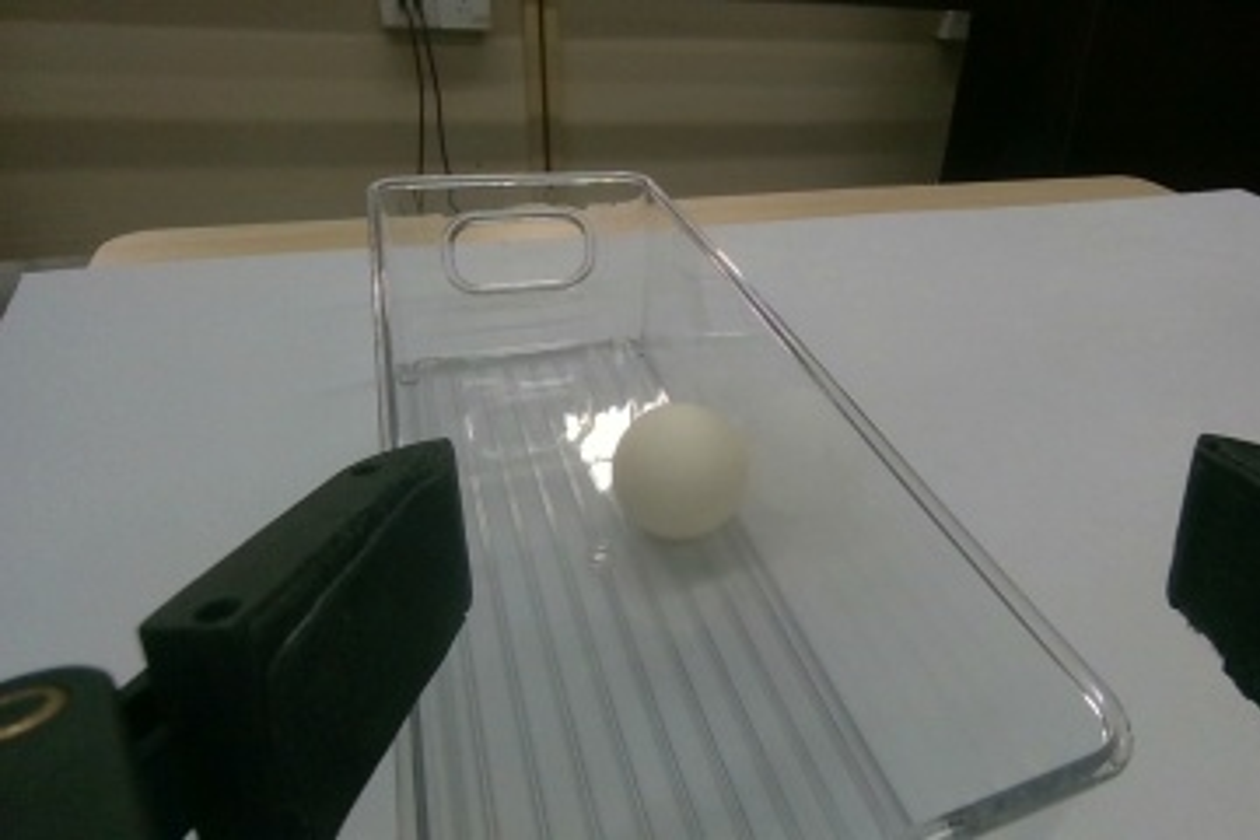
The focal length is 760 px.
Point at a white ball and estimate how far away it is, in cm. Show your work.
Pixel: (684, 449)
Opposite edges: (614, 470), (747, 470)
Size in pixels = 747 - 614 = 133 px
True size: about 4.0 cm
Depth = focal length * true size / size in pixels = 760 * 4.0 / 133 = 22.9 cm
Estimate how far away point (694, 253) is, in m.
0.25
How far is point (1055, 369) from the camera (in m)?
0.34
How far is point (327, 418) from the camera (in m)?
0.26
